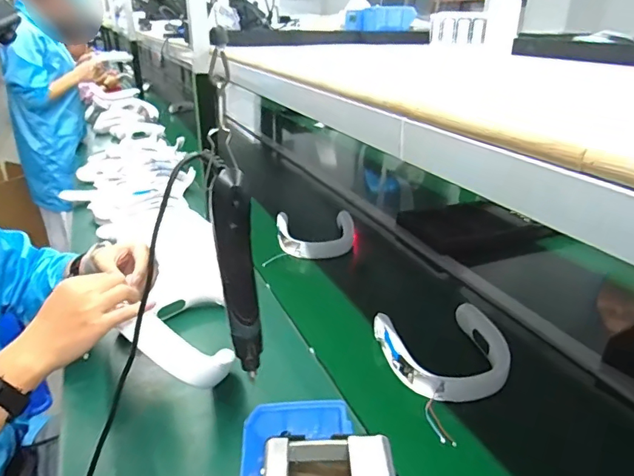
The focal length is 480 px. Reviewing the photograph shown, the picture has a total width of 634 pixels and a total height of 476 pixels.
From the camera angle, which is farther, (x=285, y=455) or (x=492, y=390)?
(x=492, y=390)

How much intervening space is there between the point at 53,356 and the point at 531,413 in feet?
3.365

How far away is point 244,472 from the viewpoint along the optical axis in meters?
0.579

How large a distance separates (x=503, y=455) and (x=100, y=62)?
2.336 metres

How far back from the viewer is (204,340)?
897 millimetres

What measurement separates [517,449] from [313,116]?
2.124m

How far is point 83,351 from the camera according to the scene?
0.565 metres

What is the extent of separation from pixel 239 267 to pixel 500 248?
118.2cm

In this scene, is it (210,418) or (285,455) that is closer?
(285,455)

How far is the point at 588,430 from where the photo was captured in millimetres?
1023

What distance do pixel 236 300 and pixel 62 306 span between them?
0.763ft

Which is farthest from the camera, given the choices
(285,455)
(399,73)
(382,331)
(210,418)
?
(399,73)

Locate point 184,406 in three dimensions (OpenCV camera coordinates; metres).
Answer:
(-0.201, 0.256, 0.737)

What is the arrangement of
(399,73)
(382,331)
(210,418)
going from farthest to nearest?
1. (399,73)
2. (382,331)
3. (210,418)

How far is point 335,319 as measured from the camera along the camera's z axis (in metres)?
1.165

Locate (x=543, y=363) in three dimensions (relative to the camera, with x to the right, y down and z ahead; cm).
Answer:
(52.7, 29.2, 112.8)

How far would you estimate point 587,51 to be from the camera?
3.247ft

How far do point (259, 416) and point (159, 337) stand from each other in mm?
171

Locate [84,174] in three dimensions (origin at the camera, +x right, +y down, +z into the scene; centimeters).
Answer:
(-85.9, -23.4, 178.7)

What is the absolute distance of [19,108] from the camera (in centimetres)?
212.9

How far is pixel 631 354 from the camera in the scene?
1172 mm

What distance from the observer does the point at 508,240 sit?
145.1 centimetres

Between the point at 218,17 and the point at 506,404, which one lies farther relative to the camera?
the point at 218,17
